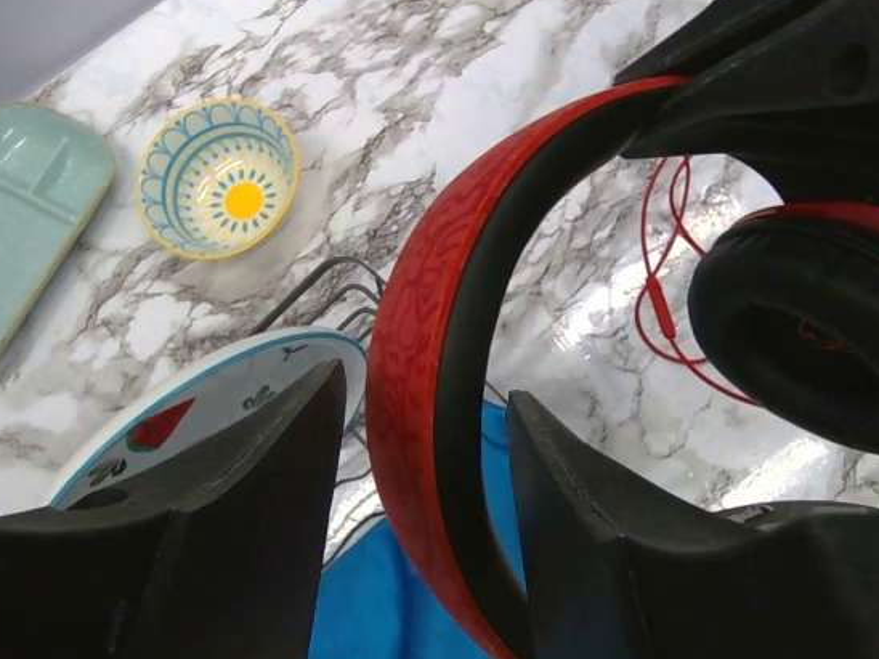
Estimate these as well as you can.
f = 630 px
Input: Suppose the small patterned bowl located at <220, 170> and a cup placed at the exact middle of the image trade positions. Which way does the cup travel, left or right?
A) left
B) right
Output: A
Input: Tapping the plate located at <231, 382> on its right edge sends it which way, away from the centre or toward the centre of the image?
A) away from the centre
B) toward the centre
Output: A
